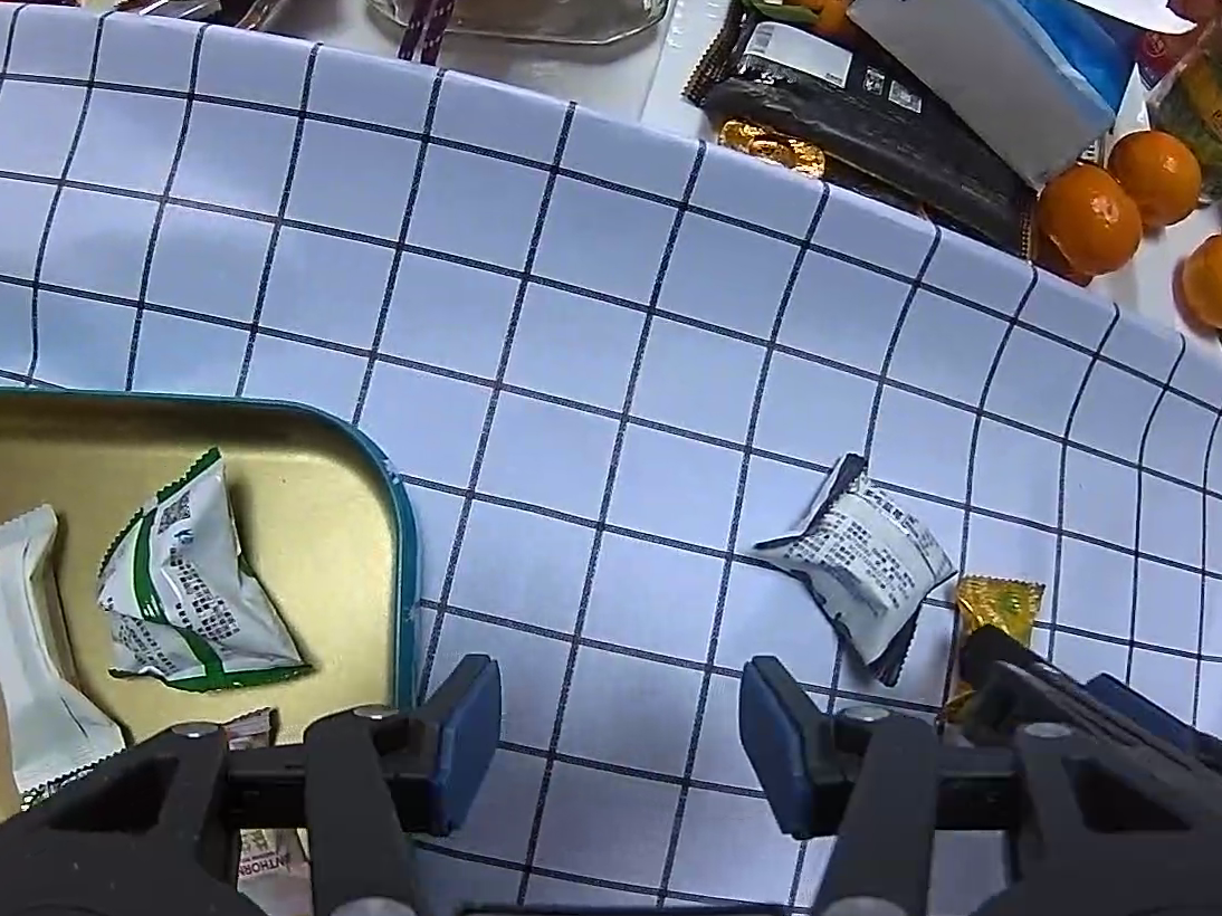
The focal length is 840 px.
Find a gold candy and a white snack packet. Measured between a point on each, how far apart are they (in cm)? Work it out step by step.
Gold candy: pixel (1001, 607), depth: about 25.4 cm
White snack packet: pixel (859, 561), depth: about 23.5 cm
Gap across the image: about 5.9 cm
Depth gap = 25.4 - 23.5 = 1.9 cm
Total distance = sqrt(gap across the image^2 + depth gap^2) = sqrt(5.9^2 + 1.9^2) = 6.2 cm
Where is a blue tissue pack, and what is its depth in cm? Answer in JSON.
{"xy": [995, 10], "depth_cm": 23.2}
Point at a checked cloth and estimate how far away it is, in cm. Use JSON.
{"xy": [502, 309], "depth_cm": 25.7}
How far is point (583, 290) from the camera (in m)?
0.26
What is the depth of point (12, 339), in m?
0.23
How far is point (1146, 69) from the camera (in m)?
0.34
